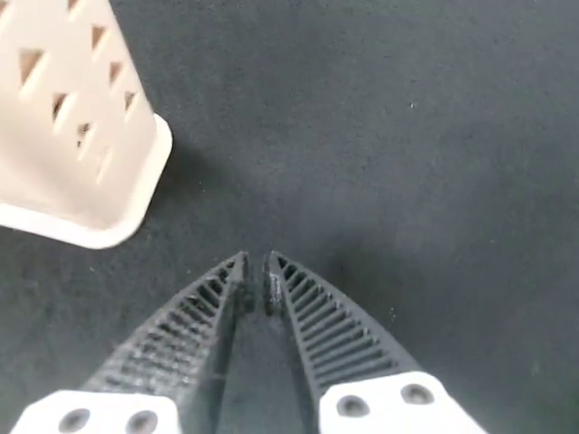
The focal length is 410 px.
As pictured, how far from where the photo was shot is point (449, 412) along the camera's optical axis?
0.243 feet

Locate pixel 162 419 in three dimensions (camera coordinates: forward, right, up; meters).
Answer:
(0.072, -0.021, -0.037)

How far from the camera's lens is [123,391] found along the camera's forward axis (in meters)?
0.08

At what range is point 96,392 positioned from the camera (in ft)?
0.26

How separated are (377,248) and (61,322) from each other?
13.6cm

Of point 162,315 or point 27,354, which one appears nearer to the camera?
point 162,315

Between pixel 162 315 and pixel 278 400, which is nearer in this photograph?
pixel 162 315

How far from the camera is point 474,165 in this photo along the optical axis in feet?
0.65

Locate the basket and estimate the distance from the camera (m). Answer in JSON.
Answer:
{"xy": [71, 118], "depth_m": 0.123}

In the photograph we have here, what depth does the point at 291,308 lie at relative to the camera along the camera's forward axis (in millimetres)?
106

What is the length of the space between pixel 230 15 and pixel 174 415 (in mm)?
217

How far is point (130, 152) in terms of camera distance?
167mm

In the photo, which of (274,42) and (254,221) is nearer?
(254,221)

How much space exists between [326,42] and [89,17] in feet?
0.45

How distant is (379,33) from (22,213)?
0.20 metres

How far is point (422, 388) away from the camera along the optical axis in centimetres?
8.0

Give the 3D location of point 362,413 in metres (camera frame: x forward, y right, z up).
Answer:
(0.077, 0.015, -0.038)

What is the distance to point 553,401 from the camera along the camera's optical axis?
6.32 inches
